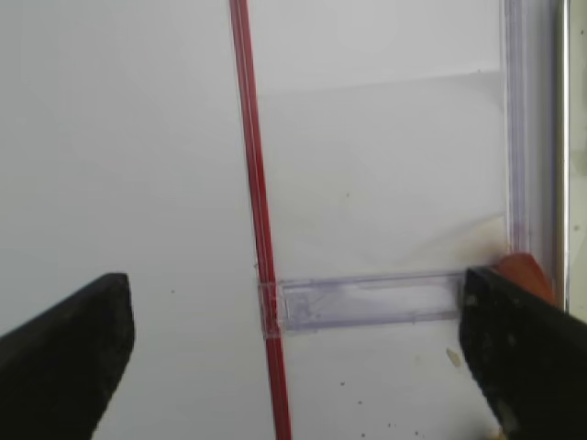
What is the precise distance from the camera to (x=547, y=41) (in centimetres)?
27.0

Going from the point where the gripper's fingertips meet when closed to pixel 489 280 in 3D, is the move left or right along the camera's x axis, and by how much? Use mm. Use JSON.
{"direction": "right", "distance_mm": 45}

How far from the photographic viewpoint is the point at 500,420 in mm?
103

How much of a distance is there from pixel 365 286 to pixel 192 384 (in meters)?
0.143

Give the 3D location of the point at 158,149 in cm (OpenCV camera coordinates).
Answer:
(-8.9, -3.2, 29.4)

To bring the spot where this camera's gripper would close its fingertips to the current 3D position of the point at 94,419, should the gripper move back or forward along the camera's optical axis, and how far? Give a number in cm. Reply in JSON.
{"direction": "back", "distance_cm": 2.0}

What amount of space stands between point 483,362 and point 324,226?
0.629 ft

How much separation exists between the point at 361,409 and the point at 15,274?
0.260 meters

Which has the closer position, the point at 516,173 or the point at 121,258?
the point at 516,173

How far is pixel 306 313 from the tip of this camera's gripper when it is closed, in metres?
0.195

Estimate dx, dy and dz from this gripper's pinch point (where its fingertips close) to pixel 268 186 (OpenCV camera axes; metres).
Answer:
(-0.018, -0.036, 0.174)

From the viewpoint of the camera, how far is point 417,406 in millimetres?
317

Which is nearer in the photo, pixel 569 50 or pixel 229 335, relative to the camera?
pixel 569 50

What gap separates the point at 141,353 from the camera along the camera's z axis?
32.1 centimetres

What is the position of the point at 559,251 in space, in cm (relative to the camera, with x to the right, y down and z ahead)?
(16.9, 3.4, 29.1)

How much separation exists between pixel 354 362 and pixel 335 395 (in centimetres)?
2.9

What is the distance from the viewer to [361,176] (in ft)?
0.953

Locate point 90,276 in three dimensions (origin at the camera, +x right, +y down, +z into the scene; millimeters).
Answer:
(-141, 54, 312)

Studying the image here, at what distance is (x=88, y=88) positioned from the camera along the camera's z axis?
28.9cm

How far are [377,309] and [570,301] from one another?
0.407ft

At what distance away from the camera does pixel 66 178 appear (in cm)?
30.1

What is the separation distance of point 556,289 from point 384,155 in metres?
0.142

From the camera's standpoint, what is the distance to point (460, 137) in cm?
28.3

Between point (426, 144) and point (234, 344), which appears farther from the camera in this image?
point (234, 344)

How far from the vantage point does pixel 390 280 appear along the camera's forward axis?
30.2 centimetres
